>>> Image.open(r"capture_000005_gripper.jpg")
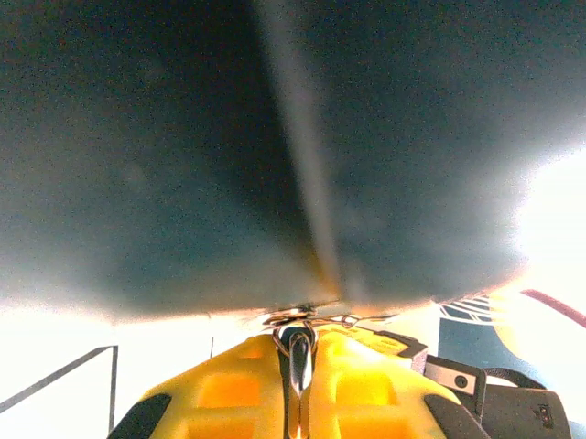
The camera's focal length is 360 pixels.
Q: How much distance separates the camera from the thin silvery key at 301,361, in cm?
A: 7.7 cm
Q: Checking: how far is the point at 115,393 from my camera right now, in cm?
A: 16.4 cm
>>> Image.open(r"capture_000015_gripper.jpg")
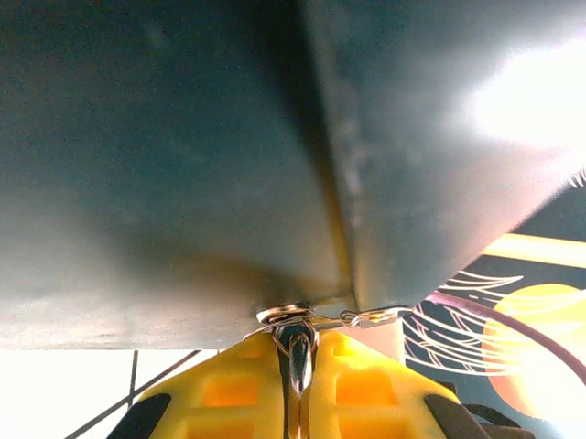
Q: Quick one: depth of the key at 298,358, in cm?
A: 7.9 cm
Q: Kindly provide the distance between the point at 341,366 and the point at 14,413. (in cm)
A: 11.2 cm
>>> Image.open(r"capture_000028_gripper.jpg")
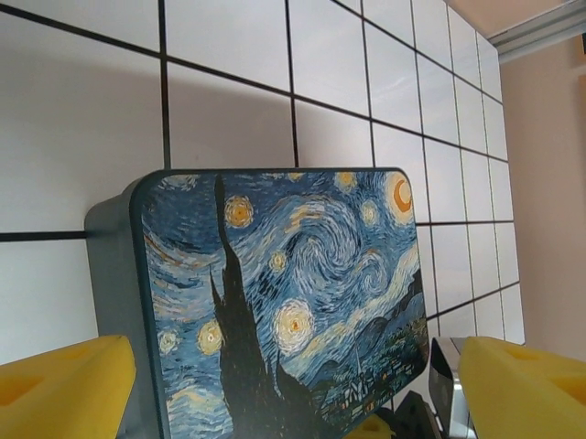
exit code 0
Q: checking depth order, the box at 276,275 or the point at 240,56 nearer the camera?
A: The box at 276,275
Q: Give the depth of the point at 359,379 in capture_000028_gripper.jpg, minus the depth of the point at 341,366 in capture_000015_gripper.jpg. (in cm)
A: 10.7 cm
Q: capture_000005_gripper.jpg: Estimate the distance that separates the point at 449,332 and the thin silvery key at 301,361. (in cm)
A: 66.2 cm
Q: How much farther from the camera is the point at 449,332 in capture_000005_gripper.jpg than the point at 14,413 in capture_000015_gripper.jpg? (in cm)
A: 53.6 cm
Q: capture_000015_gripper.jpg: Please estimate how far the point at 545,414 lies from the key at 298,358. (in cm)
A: 74.7 cm
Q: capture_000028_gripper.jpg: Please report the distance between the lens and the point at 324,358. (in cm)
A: 16.6 cm
